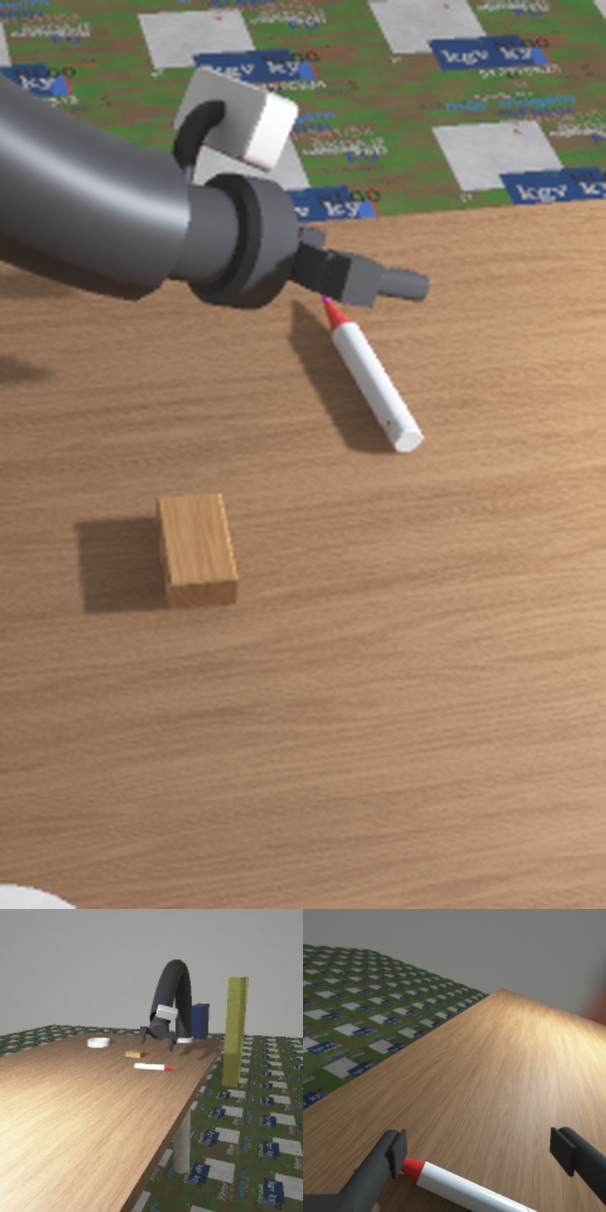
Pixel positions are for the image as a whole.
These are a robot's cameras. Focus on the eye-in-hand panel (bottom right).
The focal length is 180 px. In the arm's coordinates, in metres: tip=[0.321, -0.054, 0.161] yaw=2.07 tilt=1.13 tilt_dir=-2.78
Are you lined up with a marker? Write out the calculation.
Marker: at (458, 1188)
Where the gripper would land if it went straight down: (451, 1185)
Offset right in the picture: about 0.005 m
Offset up in the picture: about -0.002 m
Picture right, in the arm's axes = (cos(yaw), sin(yaw)) = (cos(2.07), sin(2.07)) = (-0.479, 0.878)
Picture up, in the arm's axes = (-sin(yaw), cos(yaw)) = (-0.878, -0.479)
Move = offset right * picture right + offset up * picture up = 0.005 * (-0.479, 0.878) + (-0.002) * (-0.878, -0.479) = (-0.001, 0.005) m
Target = tip + move = (0.321, -0.054) + (-0.001, 0.005) = (0.320, -0.049) m
Length of the move = sqrt((-0.001)^2 + 0.005^2) = 0.005 m
Lined up (within 0.02 m)? 0.005 < 0.02, so yes
